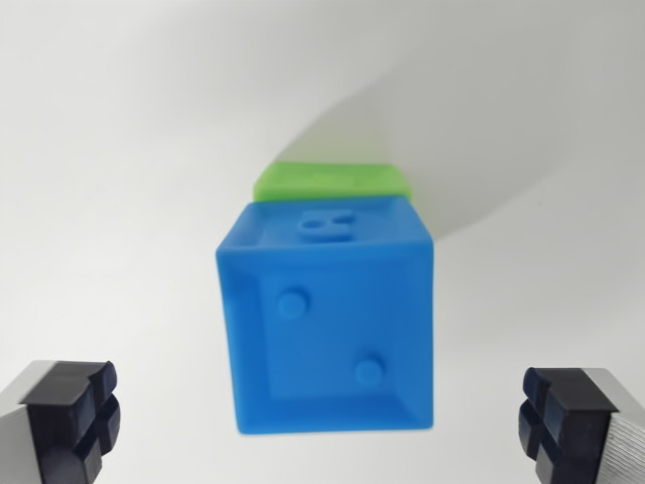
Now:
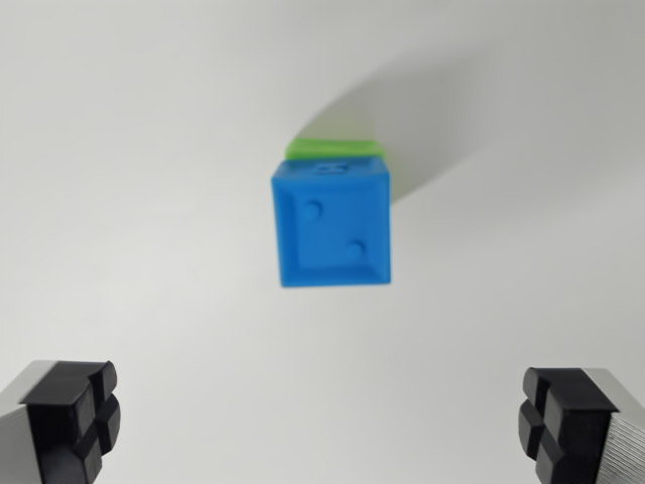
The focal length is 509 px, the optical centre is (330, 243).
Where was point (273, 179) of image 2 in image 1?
[220, 254]
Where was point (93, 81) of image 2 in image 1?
out of view
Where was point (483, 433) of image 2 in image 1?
out of view
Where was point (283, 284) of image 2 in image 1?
[241, 432]
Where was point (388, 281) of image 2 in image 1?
[429, 426]
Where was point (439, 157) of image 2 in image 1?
[489, 190]
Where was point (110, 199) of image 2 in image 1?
[8, 249]
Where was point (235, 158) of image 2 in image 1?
[188, 191]
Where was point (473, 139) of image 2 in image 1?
[540, 164]
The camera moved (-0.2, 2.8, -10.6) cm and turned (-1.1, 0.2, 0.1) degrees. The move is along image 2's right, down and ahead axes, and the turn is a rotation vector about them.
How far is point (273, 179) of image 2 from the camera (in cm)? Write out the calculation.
Match in image 1: (220, 254)
Lens distortion: small
Corrected for the turn = (220, 254) rotated by (1.1, -0.2, -0.1) degrees = (218, 244)
Shift in y = 244 - 179 = 65 px
Pixels from centre = 244 - 243 = 1 px
Depth = (focal length · move down - pixels from centre · move ahead) / shift = (509 · 2.8 - 1 · (-10.6)) / 65 = (1425.2 - (-10.6)) / 65 = 1435.8 / 65 = 22.1 cm
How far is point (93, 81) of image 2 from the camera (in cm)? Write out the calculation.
Match in image 1: out of view, so can't triangulate
Estimated depth ≈ 31.9 cm
